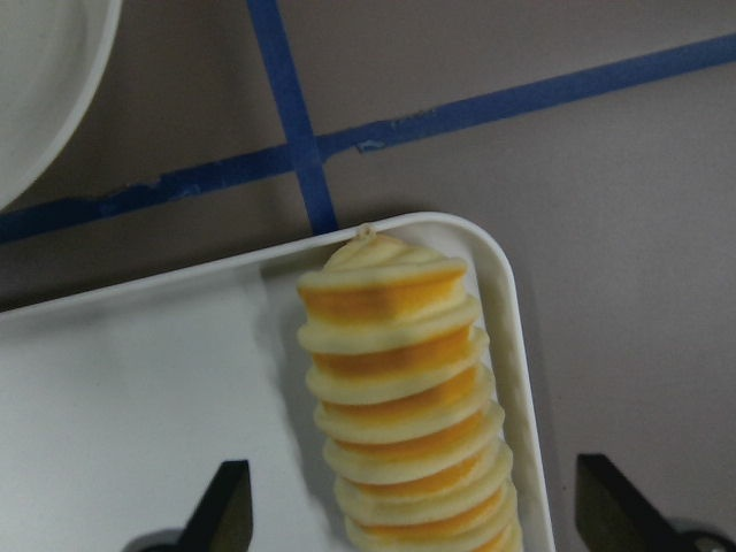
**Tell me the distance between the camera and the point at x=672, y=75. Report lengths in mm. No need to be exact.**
197 mm

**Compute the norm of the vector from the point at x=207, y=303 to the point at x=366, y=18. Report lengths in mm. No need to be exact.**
116 mm

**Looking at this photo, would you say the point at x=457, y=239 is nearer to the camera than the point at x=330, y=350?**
no

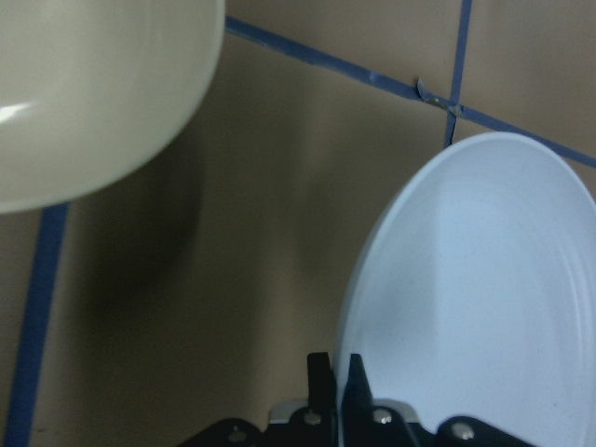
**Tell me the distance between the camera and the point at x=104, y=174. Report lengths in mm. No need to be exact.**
144 mm

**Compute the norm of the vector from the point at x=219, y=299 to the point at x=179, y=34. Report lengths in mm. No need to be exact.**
131 mm

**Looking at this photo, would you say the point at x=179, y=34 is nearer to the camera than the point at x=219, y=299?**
yes

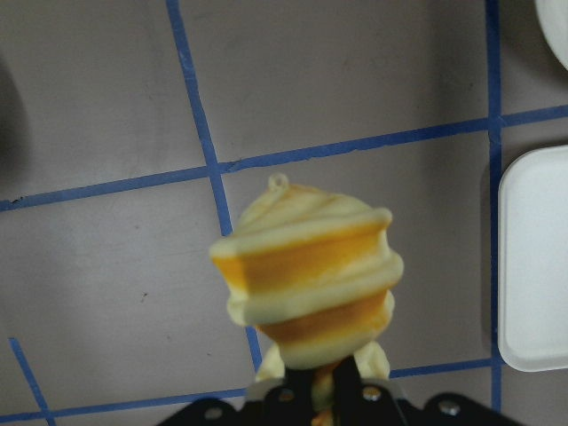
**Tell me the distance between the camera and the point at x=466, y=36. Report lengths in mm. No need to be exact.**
318 mm

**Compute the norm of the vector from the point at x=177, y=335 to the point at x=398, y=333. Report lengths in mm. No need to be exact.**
220 mm

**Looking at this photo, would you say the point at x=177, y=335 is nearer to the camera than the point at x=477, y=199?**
no

